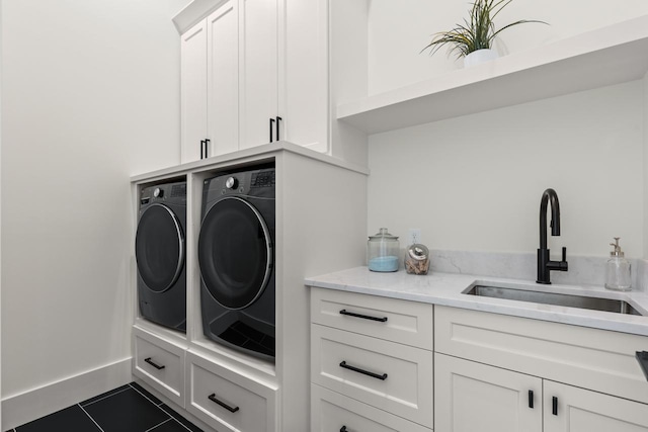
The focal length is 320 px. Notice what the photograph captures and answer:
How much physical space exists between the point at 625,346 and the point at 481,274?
0.79 m

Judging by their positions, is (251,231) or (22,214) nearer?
(251,231)

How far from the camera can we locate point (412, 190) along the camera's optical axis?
6.25ft

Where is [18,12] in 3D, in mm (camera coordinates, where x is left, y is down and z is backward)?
(1702, -1135, -1788)

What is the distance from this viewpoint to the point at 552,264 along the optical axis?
1393 mm

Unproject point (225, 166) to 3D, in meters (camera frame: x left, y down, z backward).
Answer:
(0.50, -0.25, -1.61)

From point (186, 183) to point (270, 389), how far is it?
118 cm

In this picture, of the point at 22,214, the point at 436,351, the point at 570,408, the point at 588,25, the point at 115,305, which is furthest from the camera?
the point at 115,305

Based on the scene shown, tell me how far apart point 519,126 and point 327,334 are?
137 cm

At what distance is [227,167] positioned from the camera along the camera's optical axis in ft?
5.42

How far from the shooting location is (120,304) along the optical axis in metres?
2.14

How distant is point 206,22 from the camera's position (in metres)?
2.31

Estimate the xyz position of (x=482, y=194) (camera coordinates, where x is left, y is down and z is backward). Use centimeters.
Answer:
(-83, -11, -168)

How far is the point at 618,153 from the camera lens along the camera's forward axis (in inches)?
54.0

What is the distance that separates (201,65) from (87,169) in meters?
1.05

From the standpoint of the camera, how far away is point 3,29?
174cm

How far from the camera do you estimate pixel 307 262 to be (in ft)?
4.94

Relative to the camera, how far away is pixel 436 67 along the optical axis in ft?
5.87

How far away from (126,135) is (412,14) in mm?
1995

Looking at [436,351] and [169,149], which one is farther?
[169,149]

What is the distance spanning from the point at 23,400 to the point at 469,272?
249 centimetres

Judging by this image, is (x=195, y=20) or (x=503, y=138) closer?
(x=503, y=138)

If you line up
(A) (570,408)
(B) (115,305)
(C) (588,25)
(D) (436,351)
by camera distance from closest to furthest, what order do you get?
(A) (570,408)
(D) (436,351)
(C) (588,25)
(B) (115,305)
